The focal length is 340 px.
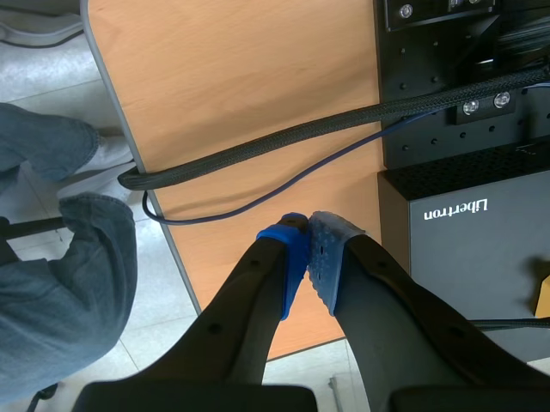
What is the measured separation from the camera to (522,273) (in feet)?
1.10

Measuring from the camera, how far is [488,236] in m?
0.31

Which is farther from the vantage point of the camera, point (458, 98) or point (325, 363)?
point (325, 363)

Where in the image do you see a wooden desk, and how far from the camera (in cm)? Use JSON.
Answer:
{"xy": [249, 76], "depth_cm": 30.1}

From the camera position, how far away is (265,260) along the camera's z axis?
9.6cm

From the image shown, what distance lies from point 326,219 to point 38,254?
128.8 centimetres

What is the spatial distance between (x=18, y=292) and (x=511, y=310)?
833mm

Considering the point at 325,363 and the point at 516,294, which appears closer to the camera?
the point at 516,294

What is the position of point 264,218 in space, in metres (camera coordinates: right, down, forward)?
(-0.014, 0.006, 0.364)

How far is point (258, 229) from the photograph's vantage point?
1.210 feet

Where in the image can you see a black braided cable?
[284,138]

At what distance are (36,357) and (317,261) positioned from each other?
746 mm

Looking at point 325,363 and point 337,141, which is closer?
point 337,141

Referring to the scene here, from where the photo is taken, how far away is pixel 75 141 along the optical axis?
828 millimetres

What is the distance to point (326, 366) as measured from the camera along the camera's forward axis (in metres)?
1.53

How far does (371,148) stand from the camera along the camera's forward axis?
34.2cm

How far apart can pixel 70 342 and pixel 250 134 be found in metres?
0.61

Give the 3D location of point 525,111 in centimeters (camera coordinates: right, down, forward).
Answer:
(24.8, -10.2, 33.4)

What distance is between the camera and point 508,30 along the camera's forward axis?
28.4cm
